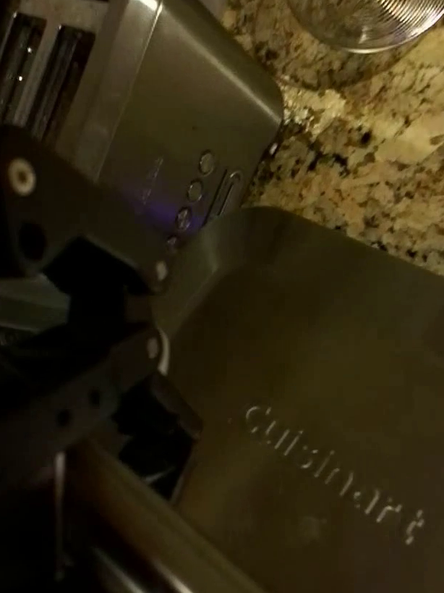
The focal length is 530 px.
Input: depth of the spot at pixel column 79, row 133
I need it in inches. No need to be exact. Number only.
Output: 14
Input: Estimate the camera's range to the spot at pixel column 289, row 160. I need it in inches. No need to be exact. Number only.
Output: 19
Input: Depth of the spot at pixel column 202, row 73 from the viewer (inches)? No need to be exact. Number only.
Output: 15
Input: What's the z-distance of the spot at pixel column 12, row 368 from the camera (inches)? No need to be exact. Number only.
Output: 3
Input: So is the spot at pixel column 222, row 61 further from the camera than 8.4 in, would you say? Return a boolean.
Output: true
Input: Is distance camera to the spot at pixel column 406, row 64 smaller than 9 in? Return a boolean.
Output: false
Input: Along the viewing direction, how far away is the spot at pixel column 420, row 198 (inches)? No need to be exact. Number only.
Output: 17
